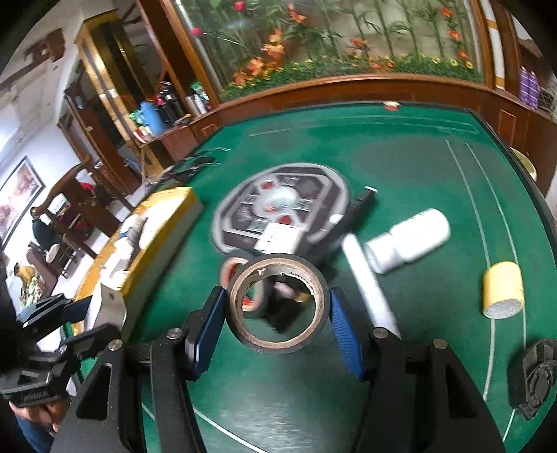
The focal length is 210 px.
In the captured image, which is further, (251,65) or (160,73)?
(160,73)

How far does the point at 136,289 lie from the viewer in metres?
0.22

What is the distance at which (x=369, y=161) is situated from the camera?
288 mm

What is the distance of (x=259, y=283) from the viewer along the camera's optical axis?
0.17 metres

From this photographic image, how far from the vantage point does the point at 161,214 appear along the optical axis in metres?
0.37

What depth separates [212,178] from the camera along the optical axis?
16.43 inches

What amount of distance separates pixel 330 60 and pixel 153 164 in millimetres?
1960

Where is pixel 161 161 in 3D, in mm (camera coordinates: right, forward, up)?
(-1217, 1914, 765)

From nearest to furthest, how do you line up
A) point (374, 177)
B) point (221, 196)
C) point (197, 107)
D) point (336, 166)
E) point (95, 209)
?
point (374, 177) < point (336, 166) < point (221, 196) < point (95, 209) < point (197, 107)

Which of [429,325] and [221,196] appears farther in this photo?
[221,196]

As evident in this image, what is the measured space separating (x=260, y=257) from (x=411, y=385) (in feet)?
0.47

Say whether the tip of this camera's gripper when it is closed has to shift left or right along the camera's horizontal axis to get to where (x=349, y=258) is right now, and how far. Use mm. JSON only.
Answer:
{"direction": "right", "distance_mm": 64}

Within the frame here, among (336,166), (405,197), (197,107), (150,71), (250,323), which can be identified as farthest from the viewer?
(150,71)

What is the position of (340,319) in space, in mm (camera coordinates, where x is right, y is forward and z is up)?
(30, 94, -40)

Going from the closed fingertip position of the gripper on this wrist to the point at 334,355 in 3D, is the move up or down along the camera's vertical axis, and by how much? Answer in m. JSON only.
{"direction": "down", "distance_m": 0.057}

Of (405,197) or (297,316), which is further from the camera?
(405,197)

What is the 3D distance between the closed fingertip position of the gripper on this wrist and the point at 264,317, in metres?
0.05

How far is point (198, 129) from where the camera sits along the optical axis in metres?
1.37

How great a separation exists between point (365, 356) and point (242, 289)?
7.6cm

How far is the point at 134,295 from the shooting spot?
21.9 centimetres

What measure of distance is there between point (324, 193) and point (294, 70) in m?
1.18

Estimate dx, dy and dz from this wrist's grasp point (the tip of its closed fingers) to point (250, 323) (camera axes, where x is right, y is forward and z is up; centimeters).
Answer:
(-2.6, 5.6, -4.5)

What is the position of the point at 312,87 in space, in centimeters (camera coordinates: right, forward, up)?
(19.7, 98.6, 82.5)

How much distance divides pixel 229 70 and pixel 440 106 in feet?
4.38

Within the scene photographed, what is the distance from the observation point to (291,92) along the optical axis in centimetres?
105.1

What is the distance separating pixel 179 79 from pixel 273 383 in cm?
182.3

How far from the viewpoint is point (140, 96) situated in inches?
59.95
